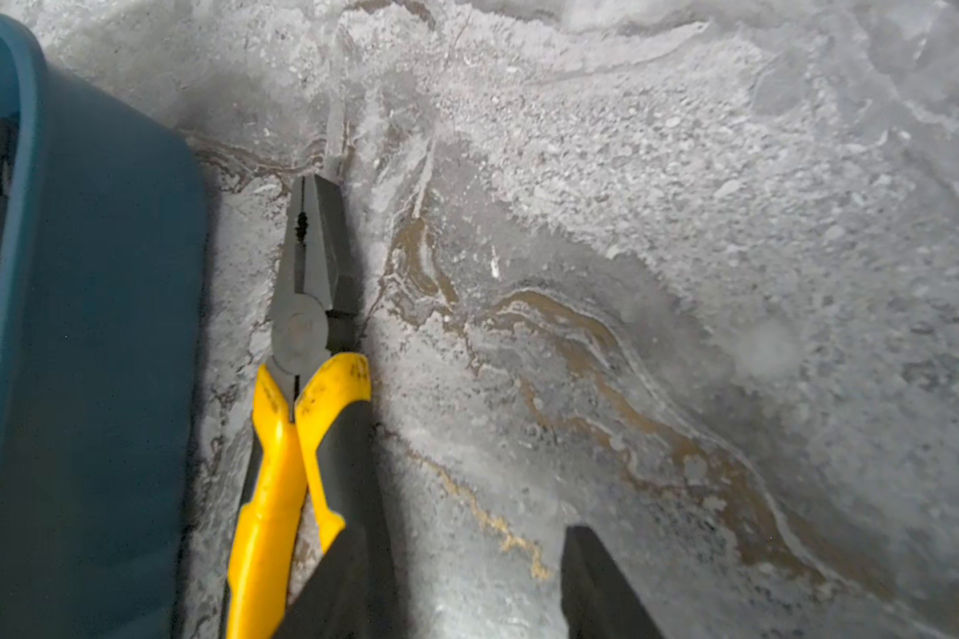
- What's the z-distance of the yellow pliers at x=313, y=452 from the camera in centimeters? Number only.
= 13.9
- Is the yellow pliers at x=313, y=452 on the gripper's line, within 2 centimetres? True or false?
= false
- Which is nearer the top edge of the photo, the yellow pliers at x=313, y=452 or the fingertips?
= the yellow pliers at x=313, y=452
